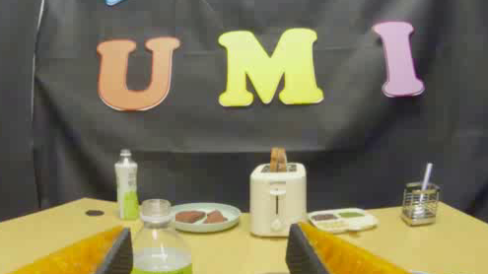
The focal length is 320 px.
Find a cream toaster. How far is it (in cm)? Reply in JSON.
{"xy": [277, 199], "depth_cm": 60.8}
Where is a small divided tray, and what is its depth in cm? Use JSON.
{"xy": [342, 220], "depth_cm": 64.1}
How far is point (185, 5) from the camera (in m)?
1.077
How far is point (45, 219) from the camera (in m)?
0.640
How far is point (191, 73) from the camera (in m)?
1.036
